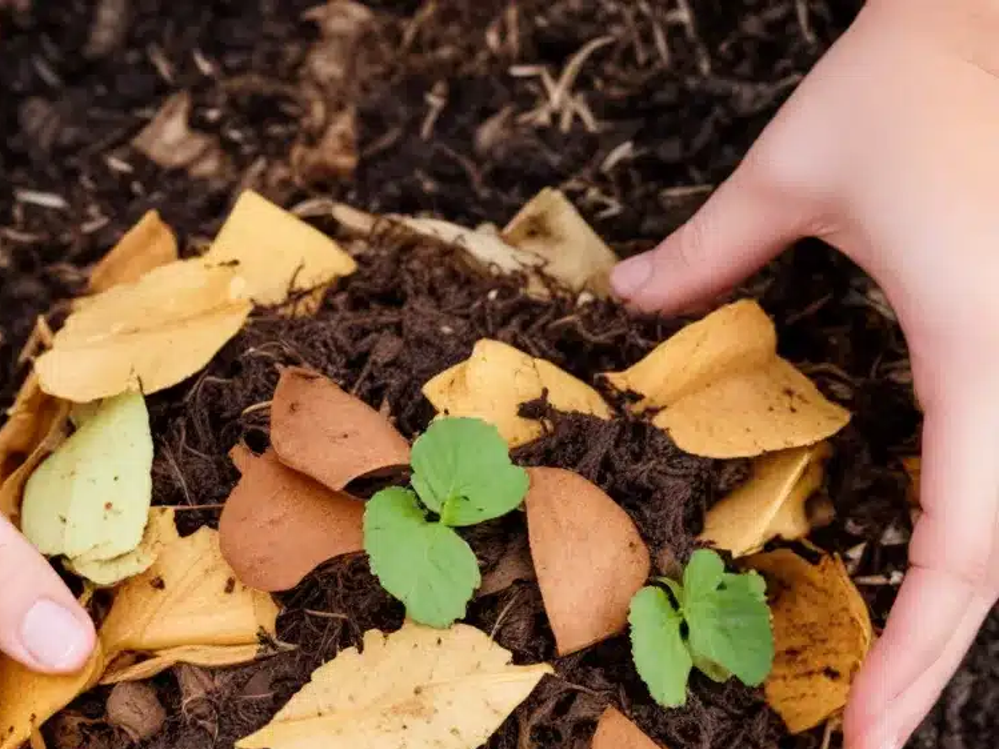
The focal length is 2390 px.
estimated depth of the surface at column 967, row 56:
66.1 centimetres
the organic debris at column 399, row 712 range from camera:
61.4 centimetres
3D distance between the small green sprout at column 451, row 500 and the organic debris at column 399, row 712:
5.6 centimetres
